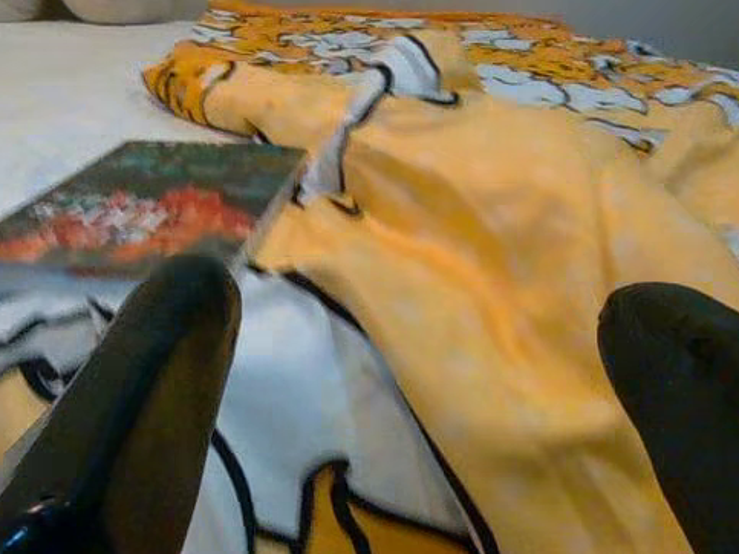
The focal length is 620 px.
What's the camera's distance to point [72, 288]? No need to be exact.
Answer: approx. 0.28 m
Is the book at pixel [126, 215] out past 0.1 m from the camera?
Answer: yes
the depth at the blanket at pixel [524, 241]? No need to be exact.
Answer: approx. 0.26 m
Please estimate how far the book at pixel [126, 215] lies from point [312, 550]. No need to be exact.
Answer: approx. 0.21 m
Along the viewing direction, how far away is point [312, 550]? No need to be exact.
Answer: approx. 0.23 m
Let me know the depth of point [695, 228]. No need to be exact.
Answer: approx. 0.25 m
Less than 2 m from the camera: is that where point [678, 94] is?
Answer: yes
